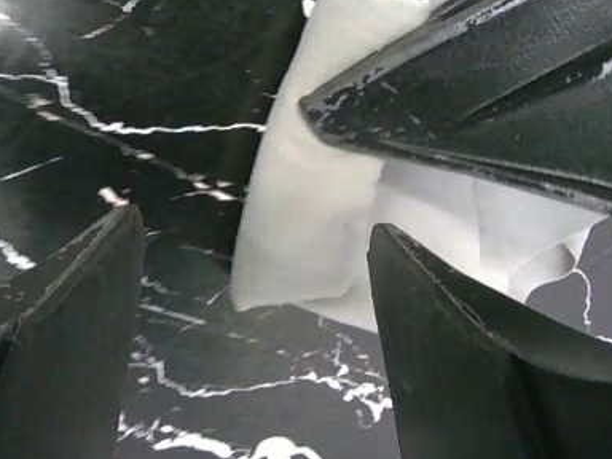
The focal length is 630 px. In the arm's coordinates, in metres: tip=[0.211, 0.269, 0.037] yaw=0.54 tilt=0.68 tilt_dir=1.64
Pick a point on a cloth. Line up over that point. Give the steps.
Cloth: pixel (319, 195)
Going straight down, the gripper lands at: (216, 197)
Offset right in the image ≈ 0.019 m
Offset up in the image ≈ 0.007 m
Image right, in the arm's axes = (cos(yaw), sin(yaw)) = (cos(0.54), sin(0.54)) = (0.858, 0.514)
Image up, in the arm's axes = (-sin(yaw), cos(yaw)) = (-0.514, 0.858)
Move = offset right * image right + offset up * image up = 0.019 * (0.858, 0.514) + 0.007 * (-0.514, 0.858) = (0.013, 0.016) m
Goal = tip + move = (0.211, 0.269) + (0.013, 0.016) = (0.224, 0.285) m
Length of the move = sqrt(0.013^2 + 0.016^2) = 0.021 m
Lined up before the move (within 0.02 m)? 0.021 >= 0.02, so no
